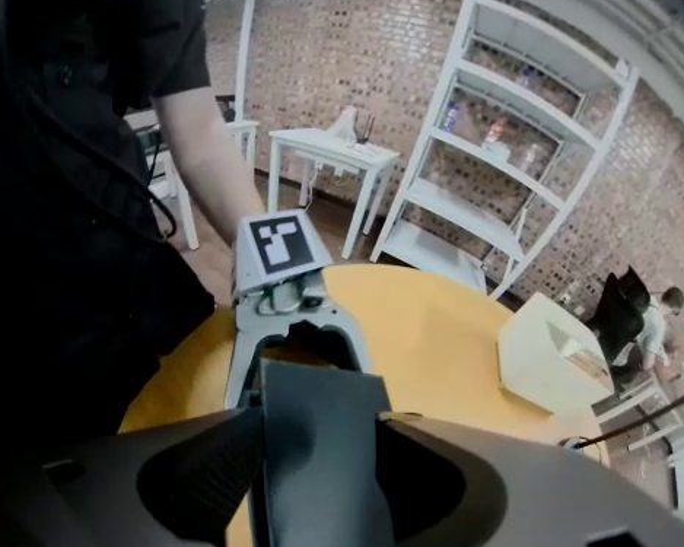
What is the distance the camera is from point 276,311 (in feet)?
0.609

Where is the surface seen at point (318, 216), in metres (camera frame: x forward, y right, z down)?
(2.037, -0.210, -0.531)

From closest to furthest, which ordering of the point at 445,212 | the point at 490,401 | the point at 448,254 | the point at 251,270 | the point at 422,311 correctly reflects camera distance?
1. the point at 251,270
2. the point at 490,401
3. the point at 422,311
4. the point at 445,212
5. the point at 448,254

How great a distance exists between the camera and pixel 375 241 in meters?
1.939

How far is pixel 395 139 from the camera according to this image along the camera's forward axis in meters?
1.840

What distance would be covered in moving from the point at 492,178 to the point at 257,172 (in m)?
2.441

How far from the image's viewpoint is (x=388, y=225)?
1.495 meters

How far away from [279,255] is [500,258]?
2.267 metres

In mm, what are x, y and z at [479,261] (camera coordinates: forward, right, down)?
(1948, 1289, -138)

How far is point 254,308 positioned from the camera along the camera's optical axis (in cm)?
18.3

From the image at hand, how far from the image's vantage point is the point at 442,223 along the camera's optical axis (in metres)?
1.969

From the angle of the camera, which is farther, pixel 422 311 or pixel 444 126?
pixel 444 126

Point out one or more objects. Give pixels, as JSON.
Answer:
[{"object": "lid", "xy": [318, 489]}]

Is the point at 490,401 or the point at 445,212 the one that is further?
the point at 445,212

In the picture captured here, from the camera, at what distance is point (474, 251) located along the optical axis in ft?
6.390

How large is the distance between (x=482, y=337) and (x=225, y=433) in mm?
449

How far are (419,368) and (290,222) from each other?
10.35 inches

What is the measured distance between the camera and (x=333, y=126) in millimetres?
1369
